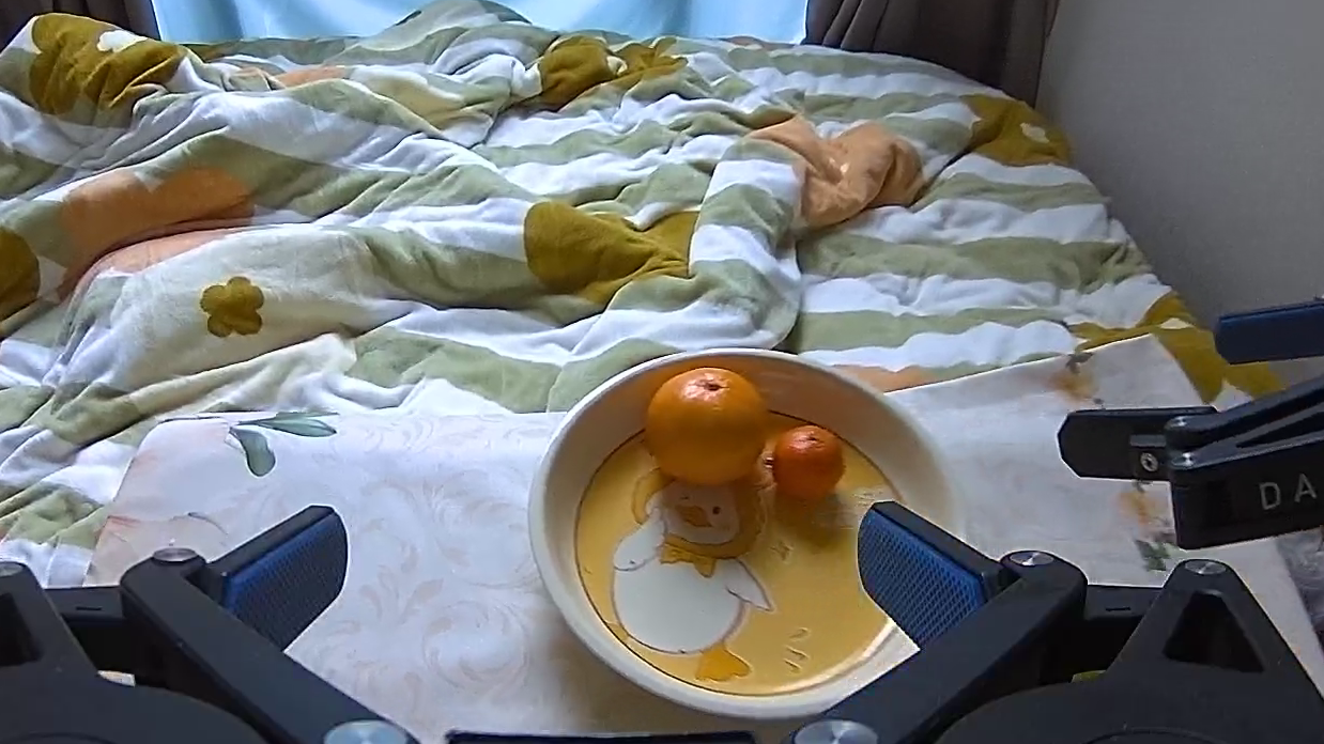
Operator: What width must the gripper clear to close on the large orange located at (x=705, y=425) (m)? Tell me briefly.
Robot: About 0.055 meters, judging by the image.
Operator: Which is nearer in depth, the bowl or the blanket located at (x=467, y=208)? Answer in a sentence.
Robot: The bowl is closest.
